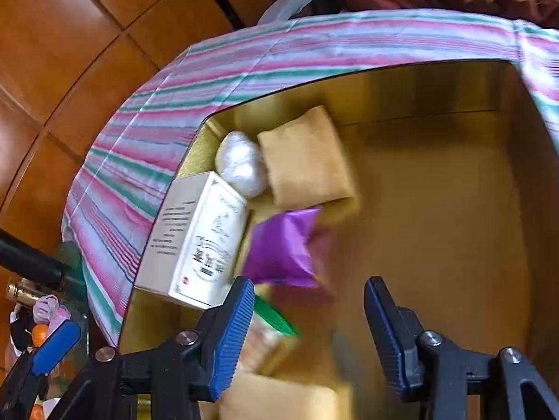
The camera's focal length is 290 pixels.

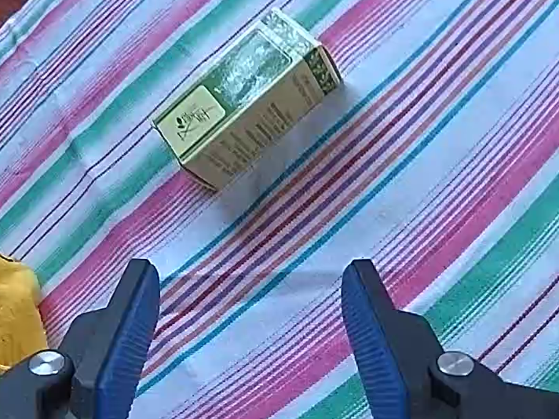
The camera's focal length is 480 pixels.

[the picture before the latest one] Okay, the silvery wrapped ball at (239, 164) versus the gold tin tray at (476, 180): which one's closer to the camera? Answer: gold tin tray
